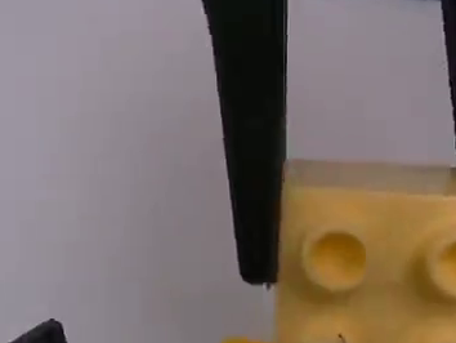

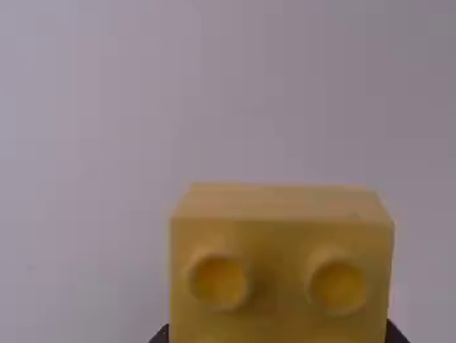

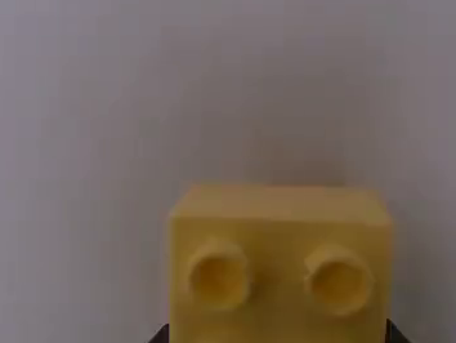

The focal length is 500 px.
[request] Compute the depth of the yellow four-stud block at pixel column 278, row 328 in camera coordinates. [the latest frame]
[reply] The camera is 0.072 m from the yellow four-stud block at pixel column 278, row 328.
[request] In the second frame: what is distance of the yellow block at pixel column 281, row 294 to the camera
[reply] Roughly 0.072 m from the viewpoint.
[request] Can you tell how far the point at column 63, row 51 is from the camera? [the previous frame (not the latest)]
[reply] It's about 0.267 m away.
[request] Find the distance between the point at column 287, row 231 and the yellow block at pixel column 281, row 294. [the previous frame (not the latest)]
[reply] 0.009 m
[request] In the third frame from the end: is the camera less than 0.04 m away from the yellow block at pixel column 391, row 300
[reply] no
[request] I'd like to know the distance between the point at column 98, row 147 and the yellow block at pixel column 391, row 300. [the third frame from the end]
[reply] Close to 0.315 m.
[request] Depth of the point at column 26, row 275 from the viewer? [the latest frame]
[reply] Maybe 0.115 m.
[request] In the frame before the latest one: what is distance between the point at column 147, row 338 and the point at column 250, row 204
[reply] The distance is about 0.172 m.
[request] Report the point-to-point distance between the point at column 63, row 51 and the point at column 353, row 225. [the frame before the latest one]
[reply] Estimated: 0.233 m.
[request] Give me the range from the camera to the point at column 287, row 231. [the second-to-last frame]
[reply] Estimated at 0.071 m.
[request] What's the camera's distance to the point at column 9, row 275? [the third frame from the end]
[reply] The point at column 9, row 275 sits about 0.310 m away.
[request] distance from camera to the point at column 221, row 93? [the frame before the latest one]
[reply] That's 0.254 m.
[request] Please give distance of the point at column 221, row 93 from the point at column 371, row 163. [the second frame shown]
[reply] approx 0.082 m
